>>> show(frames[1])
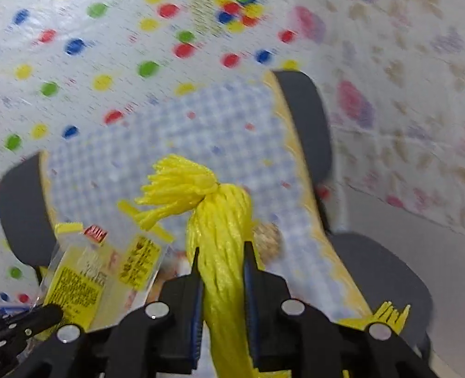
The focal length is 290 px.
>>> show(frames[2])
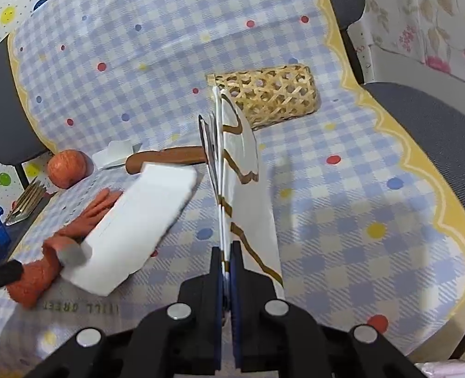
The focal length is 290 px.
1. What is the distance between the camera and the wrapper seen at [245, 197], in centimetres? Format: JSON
{"result_cm": 14}
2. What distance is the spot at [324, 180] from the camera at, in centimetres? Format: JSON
{"result_cm": 25}
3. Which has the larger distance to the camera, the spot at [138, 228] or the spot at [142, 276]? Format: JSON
{"result": "spot at [138, 228]"}
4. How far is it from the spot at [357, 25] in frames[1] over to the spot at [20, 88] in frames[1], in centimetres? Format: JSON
{"result_cm": 88}
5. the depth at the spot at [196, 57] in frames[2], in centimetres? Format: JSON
{"result_cm": 41}
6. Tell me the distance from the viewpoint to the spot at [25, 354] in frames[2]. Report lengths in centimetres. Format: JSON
{"result_cm": 21}
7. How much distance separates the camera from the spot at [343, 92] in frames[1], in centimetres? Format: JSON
{"result_cm": 71}
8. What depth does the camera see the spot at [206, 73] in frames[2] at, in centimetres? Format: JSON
{"result_cm": 42}
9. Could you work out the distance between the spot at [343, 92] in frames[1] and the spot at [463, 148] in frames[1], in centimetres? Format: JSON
{"result_cm": 38}
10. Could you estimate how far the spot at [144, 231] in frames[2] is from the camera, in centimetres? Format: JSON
{"result_cm": 27}
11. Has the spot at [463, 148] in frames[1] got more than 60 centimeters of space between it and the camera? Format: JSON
{"result": false}
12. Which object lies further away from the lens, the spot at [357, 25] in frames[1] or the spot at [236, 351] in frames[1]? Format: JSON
{"result": "spot at [357, 25] in frames[1]"}
